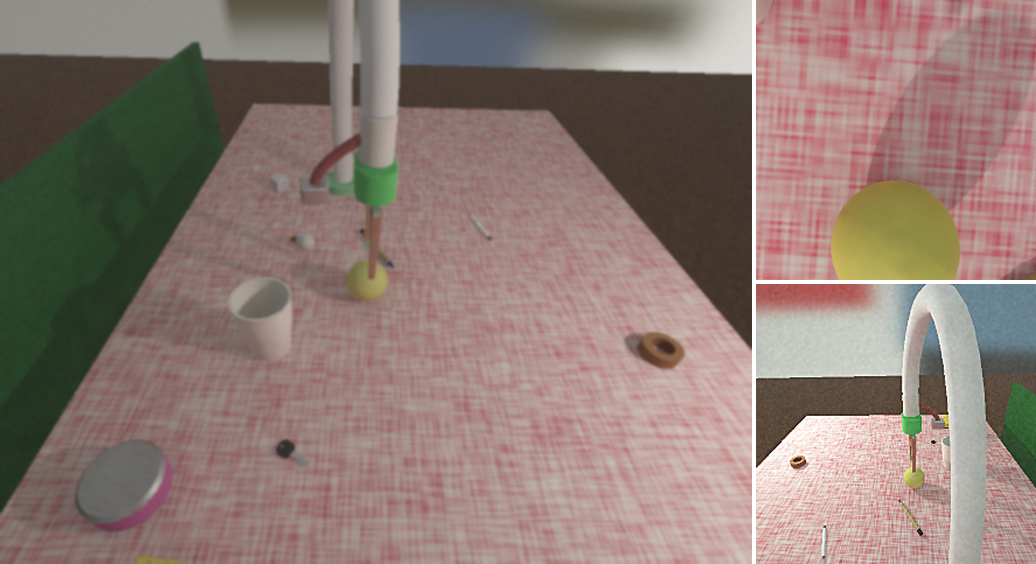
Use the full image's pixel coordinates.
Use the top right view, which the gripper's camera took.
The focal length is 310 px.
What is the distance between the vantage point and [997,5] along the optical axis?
20.1 cm

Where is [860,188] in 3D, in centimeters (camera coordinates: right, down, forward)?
(-2.3, 3.0, 19.8)

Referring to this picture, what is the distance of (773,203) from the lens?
0.630 ft

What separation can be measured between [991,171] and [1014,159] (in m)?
0.017

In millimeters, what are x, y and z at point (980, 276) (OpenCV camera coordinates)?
(54, 88, 213)

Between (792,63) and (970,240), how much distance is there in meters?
0.158

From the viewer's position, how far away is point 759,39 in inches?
7.20

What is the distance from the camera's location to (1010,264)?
0.215m

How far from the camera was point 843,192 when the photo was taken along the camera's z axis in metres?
0.197

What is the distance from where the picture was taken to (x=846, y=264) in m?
0.144

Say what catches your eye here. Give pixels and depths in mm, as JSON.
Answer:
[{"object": "ball", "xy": [895, 245], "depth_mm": 138}]

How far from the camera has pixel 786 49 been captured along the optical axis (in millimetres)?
186

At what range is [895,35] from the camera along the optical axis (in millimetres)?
194

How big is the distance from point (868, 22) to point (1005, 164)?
12.5 cm
